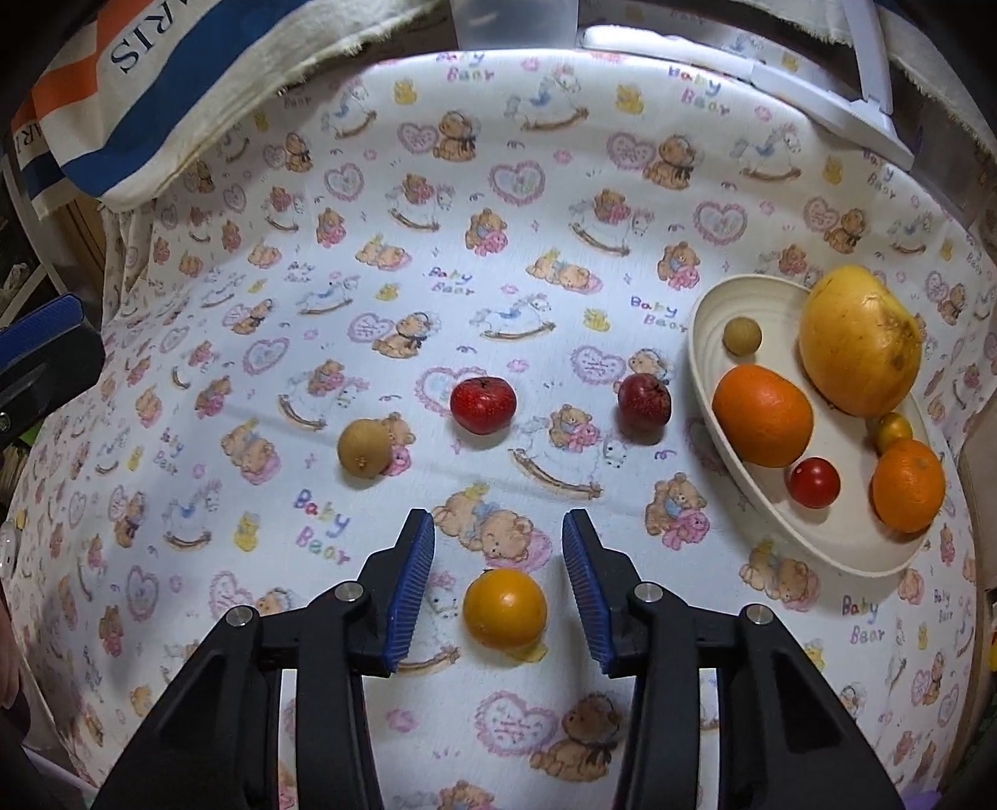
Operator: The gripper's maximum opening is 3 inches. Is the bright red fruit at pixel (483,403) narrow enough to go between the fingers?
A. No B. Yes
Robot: B
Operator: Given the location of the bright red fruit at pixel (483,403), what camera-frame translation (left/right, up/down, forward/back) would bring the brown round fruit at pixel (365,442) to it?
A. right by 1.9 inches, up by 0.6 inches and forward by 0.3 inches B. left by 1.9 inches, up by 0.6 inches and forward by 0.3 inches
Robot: A
